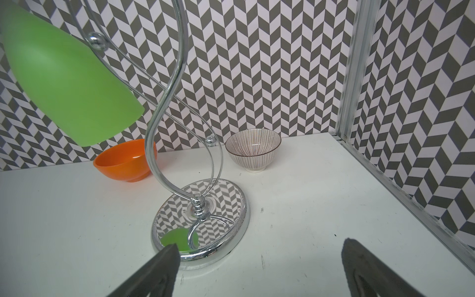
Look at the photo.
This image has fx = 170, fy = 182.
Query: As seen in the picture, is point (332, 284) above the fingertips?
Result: no
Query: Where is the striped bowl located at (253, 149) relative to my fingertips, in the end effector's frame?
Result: right 2.1 cm, down 9.3 cm, forward 31.2 cm
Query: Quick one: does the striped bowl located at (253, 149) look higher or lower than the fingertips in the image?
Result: higher
